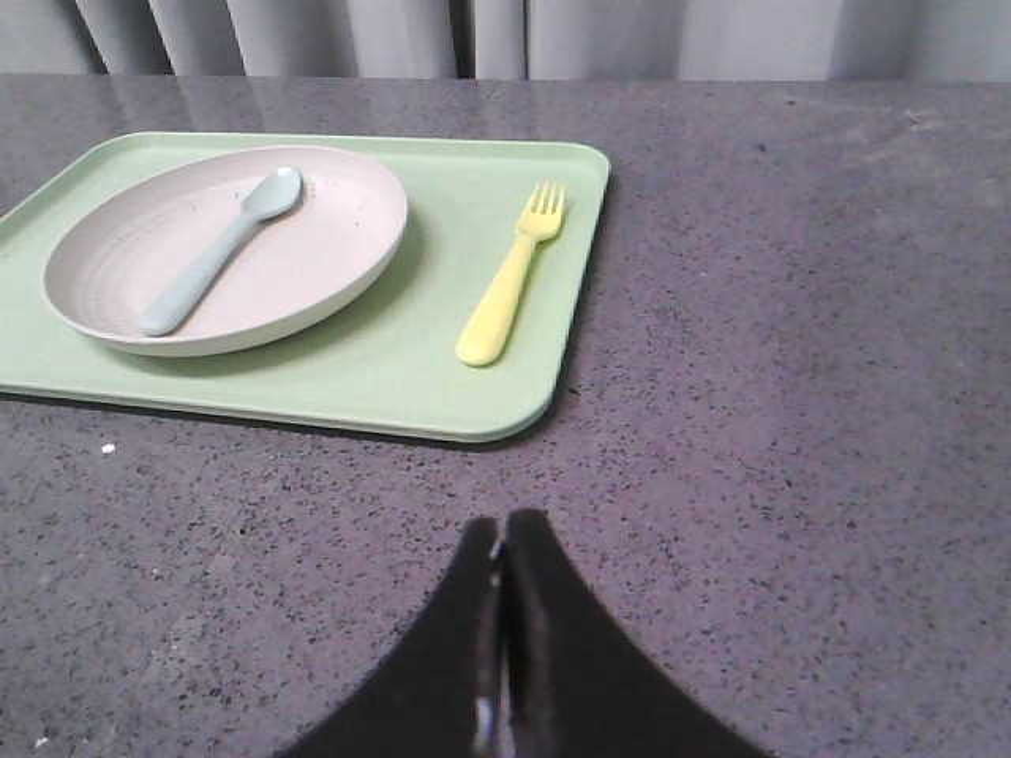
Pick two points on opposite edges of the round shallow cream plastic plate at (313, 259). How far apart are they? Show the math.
Physical span: about 19.3 cm
Opposite edges: (47, 298), (407, 208)
Span in pixels = sqrt((407 - 47)^2 + (298 - 208)^2) = 371 px
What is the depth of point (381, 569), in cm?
29.4
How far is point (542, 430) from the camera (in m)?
0.34
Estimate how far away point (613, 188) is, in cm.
49.4
